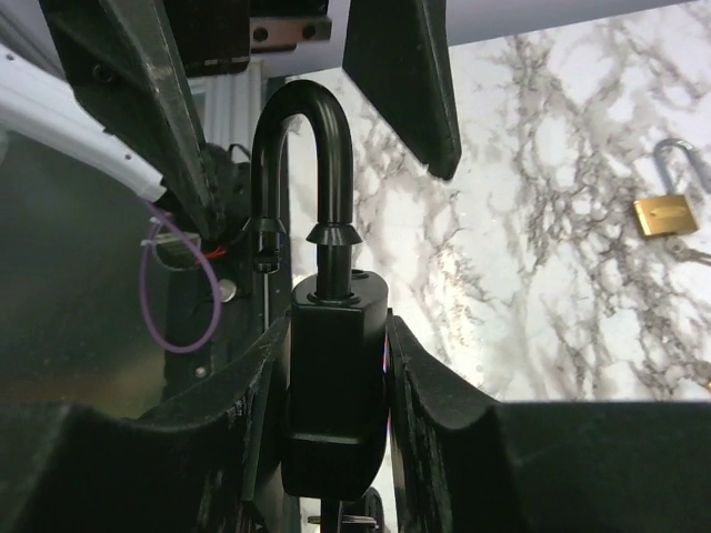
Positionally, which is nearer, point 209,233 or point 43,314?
point 209,233

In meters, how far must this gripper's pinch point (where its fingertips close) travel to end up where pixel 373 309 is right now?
0.047

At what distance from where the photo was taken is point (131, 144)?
131 mm

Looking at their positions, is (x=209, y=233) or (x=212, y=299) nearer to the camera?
(x=209, y=233)

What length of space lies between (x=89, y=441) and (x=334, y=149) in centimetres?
7.7

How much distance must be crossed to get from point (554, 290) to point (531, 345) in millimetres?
70

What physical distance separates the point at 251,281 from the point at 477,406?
49.8cm

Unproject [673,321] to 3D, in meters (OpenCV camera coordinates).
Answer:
(0.334, 0.056, 0.457)

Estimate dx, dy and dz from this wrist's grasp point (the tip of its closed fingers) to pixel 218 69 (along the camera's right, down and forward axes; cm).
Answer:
(-4.6, -9.3, 1.1)

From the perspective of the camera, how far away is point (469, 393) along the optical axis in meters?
0.082

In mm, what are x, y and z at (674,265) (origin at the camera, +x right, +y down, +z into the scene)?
(351, -3, 478)

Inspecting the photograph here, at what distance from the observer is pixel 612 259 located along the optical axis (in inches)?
19.34

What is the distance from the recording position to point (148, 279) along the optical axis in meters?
0.571

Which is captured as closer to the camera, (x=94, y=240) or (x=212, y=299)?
(x=212, y=299)

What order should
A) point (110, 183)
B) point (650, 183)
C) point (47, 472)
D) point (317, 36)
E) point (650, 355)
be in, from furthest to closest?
point (110, 183) → point (650, 183) → point (650, 355) → point (317, 36) → point (47, 472)

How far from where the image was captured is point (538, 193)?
53.4 centimetres

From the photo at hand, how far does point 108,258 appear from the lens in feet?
1.957

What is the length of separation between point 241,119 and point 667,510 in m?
0.697

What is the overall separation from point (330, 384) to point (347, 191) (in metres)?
0.045

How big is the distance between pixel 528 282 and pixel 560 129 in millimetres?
219

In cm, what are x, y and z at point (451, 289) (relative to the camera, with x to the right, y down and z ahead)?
(10.8, 2.4, 50.7)

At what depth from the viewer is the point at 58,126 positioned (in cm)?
37.2

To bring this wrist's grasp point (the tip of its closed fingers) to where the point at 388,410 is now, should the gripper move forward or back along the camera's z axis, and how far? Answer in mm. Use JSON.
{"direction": "back", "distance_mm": 31}

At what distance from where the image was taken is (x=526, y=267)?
19.82 inches

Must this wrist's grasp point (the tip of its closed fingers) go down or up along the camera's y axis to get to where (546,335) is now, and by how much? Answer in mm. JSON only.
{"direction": "down", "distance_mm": 53}

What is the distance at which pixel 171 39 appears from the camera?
10.2 cm

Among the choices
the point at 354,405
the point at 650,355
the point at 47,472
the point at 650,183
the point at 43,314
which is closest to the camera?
the point at 47,472
